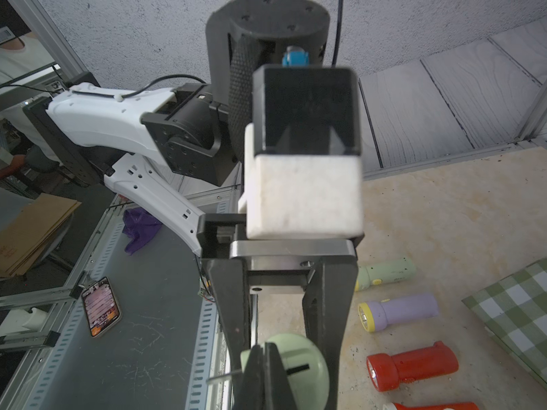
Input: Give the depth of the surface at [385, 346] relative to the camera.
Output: ~37.8 cm
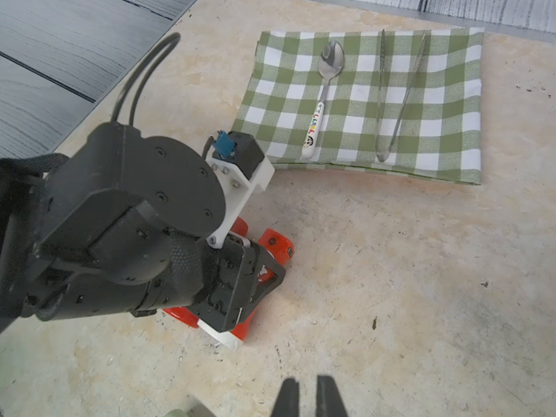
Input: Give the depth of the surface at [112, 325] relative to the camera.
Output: ~41.0 cm
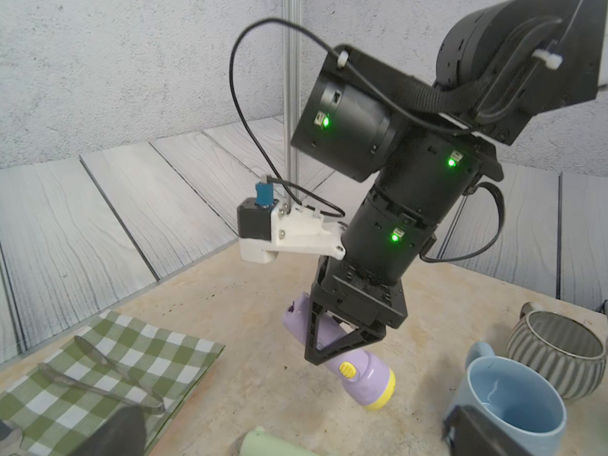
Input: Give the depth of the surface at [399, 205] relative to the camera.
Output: ~21.8 cm
